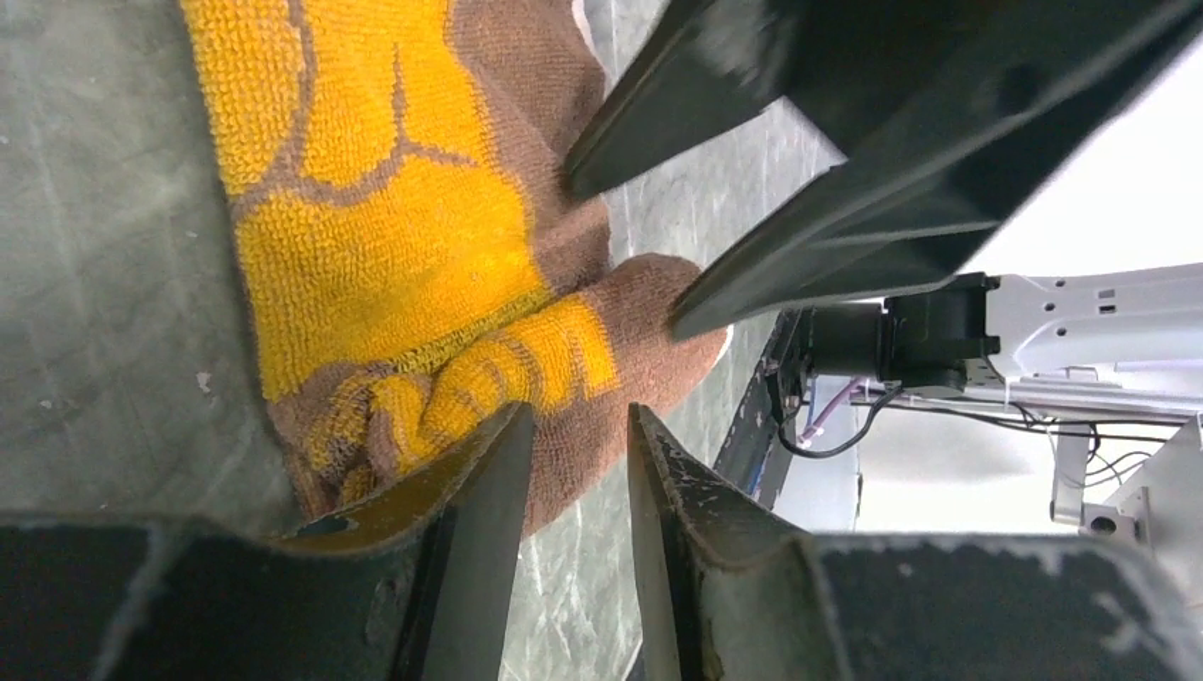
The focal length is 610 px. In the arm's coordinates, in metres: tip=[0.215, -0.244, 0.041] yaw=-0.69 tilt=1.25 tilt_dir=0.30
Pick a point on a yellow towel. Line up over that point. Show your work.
Yellow towel: pixel (444, 305)
Spot straight below the gripper: (559, 415)
Gap right in the image ≈ -0.024 m
Gap up in the image ≈ 0.026 m
Image right, in the arm's axes = (cos(yaw), sin(yaw)) = (cos(-0.69), sin(-0.69)) = (0.771, -0.637)
Image up, in the arm's axes = (-sin(yaw), cos(yaw)) = (0.637, 0.771)
Move = gap right × image right + gap up × image up = -0.024 × (0.771, -0.637) + 0.026 × (0.637, 0.771) = (-0.002, 0.035) m
New position = tip + move = (0.215, -0.244) + (-0.002, 0.035) = (0.213, -0.209) m
Distance to move = √((-0.002)² + 0.035²) = 0.035 m
Lined up to begin with (within 0.02 m)? 0.035 ≥ 0.02, so no
